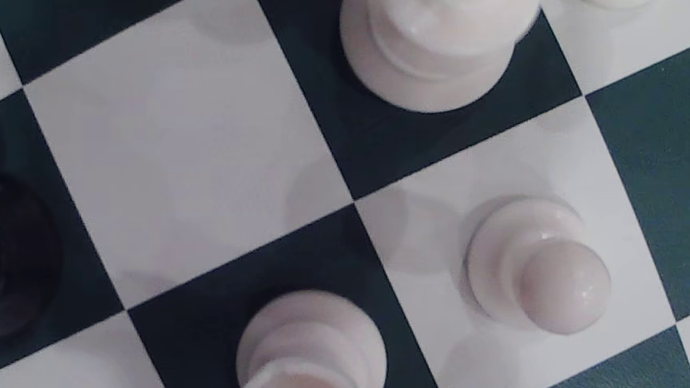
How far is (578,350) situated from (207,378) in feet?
0.178

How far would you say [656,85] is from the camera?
0.450ft

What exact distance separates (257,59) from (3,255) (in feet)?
0.146

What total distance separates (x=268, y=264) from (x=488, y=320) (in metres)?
0.032

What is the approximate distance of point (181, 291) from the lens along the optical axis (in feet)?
0.459

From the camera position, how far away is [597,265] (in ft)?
0.368

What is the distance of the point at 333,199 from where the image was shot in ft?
0.456

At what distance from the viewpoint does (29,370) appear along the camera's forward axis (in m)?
0.141

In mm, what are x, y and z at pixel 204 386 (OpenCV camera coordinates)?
(-20, 28, 141)

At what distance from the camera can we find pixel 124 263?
0.140m

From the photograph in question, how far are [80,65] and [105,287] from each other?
0.033 m

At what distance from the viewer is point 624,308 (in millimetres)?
139

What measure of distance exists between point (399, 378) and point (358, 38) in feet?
0.160

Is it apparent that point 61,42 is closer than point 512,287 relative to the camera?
No

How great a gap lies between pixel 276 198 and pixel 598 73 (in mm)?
50

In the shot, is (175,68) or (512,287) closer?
(512,287)

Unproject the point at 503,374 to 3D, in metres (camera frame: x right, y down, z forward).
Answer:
(0.023, 0.026, 0.140)

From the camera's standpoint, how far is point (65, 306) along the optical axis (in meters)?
0.140

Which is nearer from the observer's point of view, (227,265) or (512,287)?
(512,287)

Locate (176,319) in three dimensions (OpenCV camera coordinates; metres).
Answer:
(-0.024, 0.018, 0.140)

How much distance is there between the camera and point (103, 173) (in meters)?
0.139
